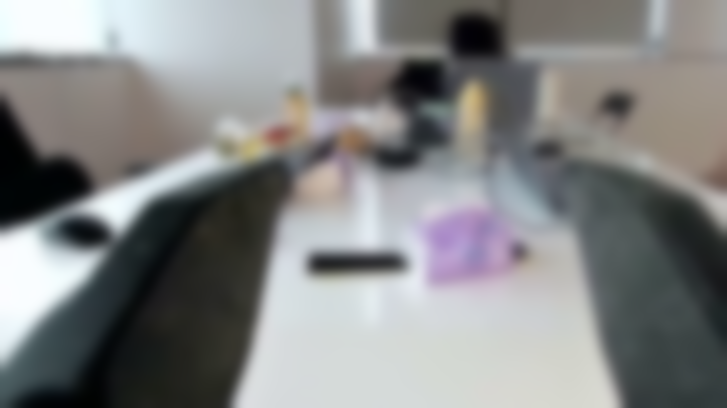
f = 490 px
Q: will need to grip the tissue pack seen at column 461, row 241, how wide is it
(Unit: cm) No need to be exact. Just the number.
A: 8
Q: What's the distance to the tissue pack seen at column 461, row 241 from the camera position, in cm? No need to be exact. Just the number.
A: 57
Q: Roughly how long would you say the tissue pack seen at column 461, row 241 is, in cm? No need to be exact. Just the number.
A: 14
